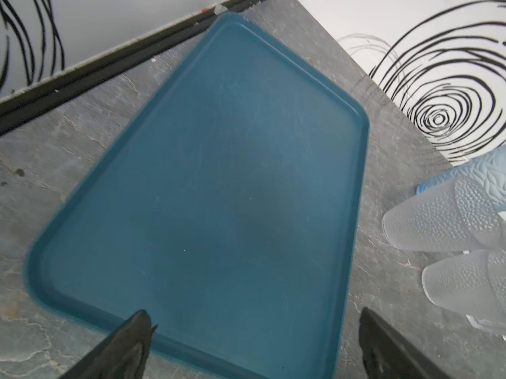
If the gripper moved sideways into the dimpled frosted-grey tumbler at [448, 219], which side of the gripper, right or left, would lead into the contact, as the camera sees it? right
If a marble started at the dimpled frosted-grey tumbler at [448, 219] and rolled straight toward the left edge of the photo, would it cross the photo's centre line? yes
